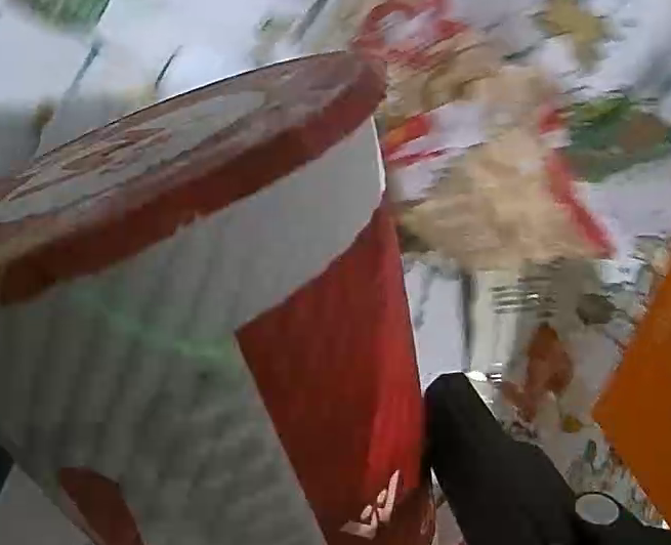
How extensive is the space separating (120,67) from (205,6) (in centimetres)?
4.4

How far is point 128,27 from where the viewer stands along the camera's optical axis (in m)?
0.199

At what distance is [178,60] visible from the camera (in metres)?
0.207

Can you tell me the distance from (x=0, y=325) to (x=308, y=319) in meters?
0.036

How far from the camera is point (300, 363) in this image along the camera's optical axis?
0.251 ft

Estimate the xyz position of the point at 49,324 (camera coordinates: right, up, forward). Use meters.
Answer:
(-0.031, -0.006, 0.063)

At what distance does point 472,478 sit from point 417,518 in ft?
0.055

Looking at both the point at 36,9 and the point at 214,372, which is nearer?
the point at 214,372

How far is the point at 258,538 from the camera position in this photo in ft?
0.280

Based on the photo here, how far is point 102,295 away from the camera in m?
0.063

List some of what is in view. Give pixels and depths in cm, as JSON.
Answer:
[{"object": "red-and-white paper cup", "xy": [224, 341], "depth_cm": 7.0}]

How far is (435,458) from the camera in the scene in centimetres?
11.3

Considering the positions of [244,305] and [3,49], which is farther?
[3,49]

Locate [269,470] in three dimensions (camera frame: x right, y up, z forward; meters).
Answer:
(-0.008, -0.026, 0.080)

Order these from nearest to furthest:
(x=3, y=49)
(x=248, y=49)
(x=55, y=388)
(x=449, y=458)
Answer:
1. (x=55, y=388)
2. (x=449, y=458)
3. (x=3, y=49)
4. (x=248, y=49)

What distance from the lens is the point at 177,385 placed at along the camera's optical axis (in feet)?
0.229

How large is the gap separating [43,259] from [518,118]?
0.544ft

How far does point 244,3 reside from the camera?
225 millimetres
